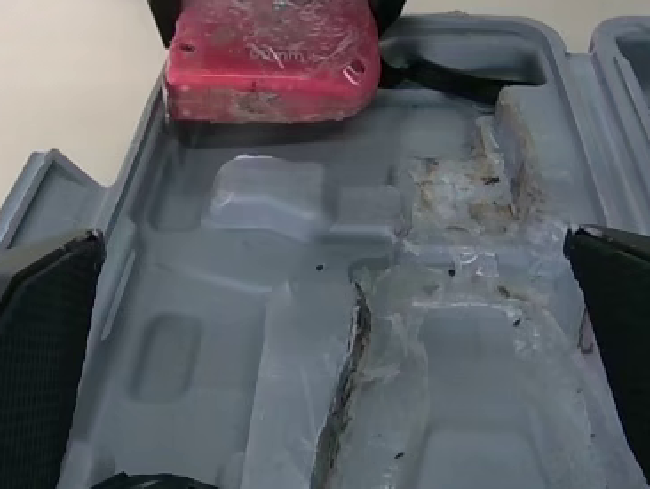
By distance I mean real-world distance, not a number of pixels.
the spot at (611, 262) → the spot at (498, 338) length:
71 millimeters
distance camera to the spot at (389, 459):
146 millimeters
the spot at (498, 338) distance from lens:
162 millimeters
d_depth(the spot at (443, 48), the spot at (611, 262)):
122 millimeters
